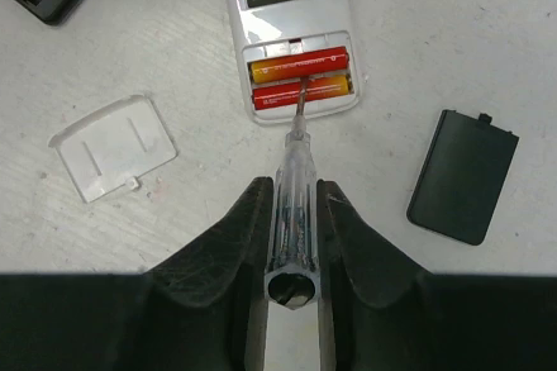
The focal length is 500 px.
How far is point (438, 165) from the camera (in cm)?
23.2
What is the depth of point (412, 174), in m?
0.24
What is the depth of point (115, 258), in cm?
22.7
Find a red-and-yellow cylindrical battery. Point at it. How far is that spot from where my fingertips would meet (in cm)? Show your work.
Where the fingertips would meet: at (292, 191), depth ≈ 14.9 cm
Red-and-yellow cylindrical battery: at (332, 60), depth ≈ 21.9 cm
Forward = object depth - fingertip depth = 21.9 - 14.9 = 7.0 cm
Right of the fingertips ≈ 1.6 cm
Down from the fingertips ≈ -4.9 cm
Total distance = √(forward² + right² + down²) = √(7.0² + 1.6² + (-4.9)²) = 8.7 cm
